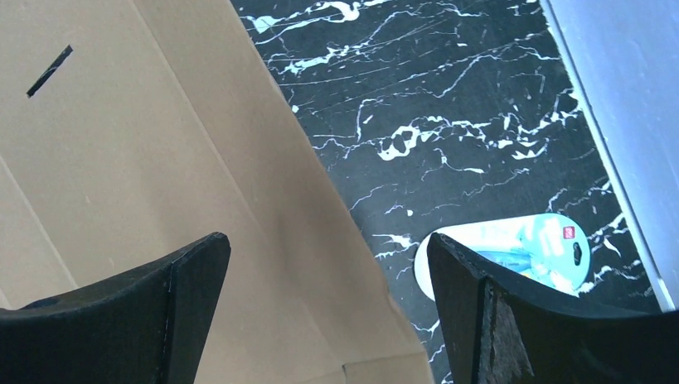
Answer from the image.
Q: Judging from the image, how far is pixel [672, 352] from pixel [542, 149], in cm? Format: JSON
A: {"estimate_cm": 33.3}
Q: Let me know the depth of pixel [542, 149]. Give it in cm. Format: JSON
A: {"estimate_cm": 33.4}
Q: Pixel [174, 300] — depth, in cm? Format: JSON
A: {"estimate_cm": 10.1}
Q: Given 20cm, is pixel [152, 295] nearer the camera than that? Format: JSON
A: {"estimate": true}
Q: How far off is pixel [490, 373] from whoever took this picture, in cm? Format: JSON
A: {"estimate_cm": 8.7}
